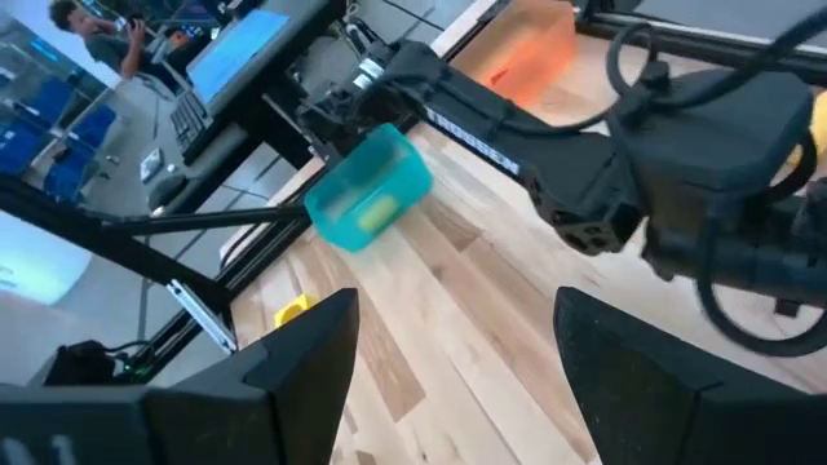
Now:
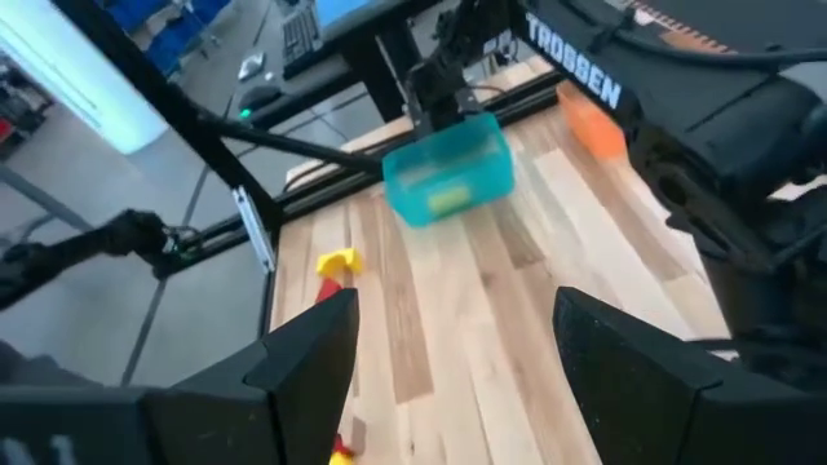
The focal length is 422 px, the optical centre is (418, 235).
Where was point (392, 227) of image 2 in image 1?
[335, 260]
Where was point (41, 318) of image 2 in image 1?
out of view
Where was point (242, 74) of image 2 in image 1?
[144, 175]
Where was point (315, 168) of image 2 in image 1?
[246, 234]
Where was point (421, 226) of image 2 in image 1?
[362, 248]
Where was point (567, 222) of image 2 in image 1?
[491, 192]
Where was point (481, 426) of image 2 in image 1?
[480, 408]
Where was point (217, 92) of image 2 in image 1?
[131, 207]
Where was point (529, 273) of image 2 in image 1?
[472, 250]
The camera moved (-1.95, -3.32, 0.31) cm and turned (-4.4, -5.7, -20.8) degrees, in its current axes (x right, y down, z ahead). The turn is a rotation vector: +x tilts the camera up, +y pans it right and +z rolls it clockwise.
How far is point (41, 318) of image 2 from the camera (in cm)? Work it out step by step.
Same point in image 1: out of view, so can't triangulate
Depth by eye ≈ 264.0 cm
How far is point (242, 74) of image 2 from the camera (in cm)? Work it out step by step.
Same point in image 1: (144, 175)
Lens distortion: small
Corrected for the turn = (144, 175) rotated by (4.4, 5.7, 20.8) degrees = (237, 63)
Parallax in y = 63 − 74 = -11 px
Pixels from centre = 63 − 235 = -172 px
Depth = (focal length × move down − pixels from centre × move ahead) / parallax = (422 × (-3.32) − (-172) × 0.31) / (-11) = (-1401.04 − (-53.32)) / (-11) = -1347.72 / (-11) = 122.5 cm
